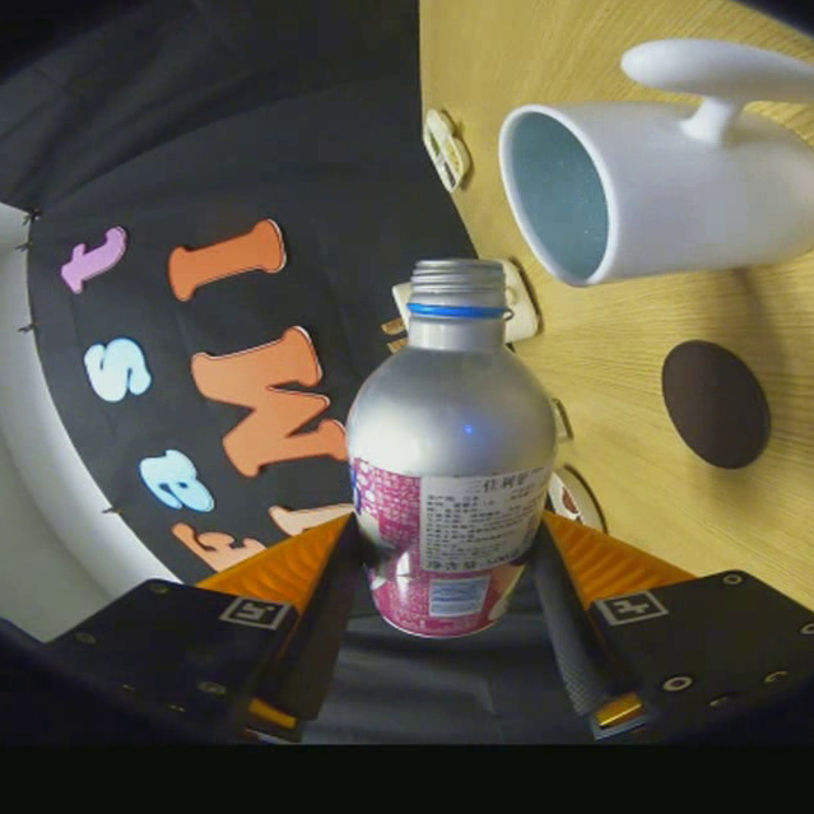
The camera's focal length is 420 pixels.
1. Would a person carrying the silver bottle over to the dark round coaster located at (x=711, y=389) have to move it toward the right or the left side of the photo?
right
2. Does the silver bottle exceed the width that fits between gripper fingers opened to 3 cm?
yep
3. Would carrying the dark round coaster located at (x=711, y=389) to the silver bottle move it farther from the camera or closer to the camera?
closer
